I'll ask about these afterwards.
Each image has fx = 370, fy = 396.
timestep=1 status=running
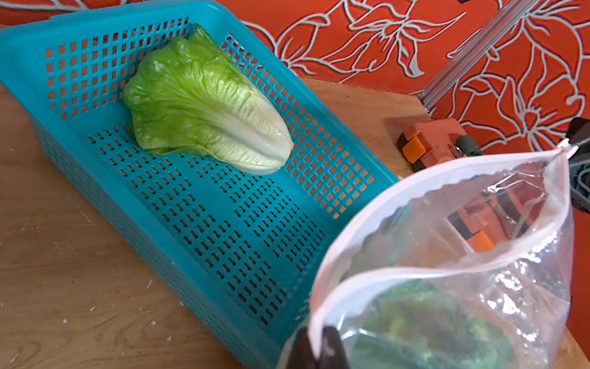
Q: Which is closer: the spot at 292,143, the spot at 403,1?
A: spot at 292,143
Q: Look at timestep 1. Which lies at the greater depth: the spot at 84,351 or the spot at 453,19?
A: spot at 453,19
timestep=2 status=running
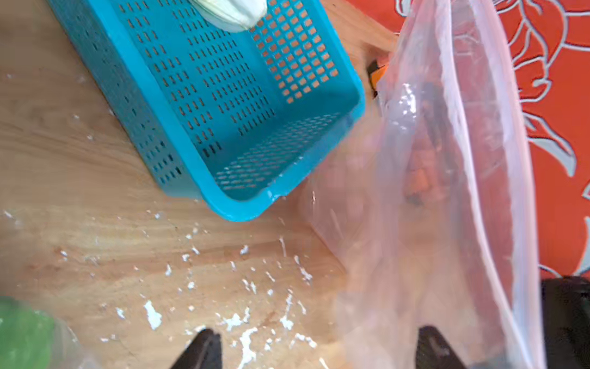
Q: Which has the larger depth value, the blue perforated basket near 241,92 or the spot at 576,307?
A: blue perforated basket near 241,92
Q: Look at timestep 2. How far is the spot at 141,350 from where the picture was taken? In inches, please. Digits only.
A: 11.7
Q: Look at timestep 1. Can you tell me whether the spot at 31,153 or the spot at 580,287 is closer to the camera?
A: spot at 31,153
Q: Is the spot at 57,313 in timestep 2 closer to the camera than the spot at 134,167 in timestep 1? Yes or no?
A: yes
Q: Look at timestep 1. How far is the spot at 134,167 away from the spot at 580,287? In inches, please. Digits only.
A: 32.4
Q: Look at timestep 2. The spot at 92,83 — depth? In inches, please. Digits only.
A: 12.4
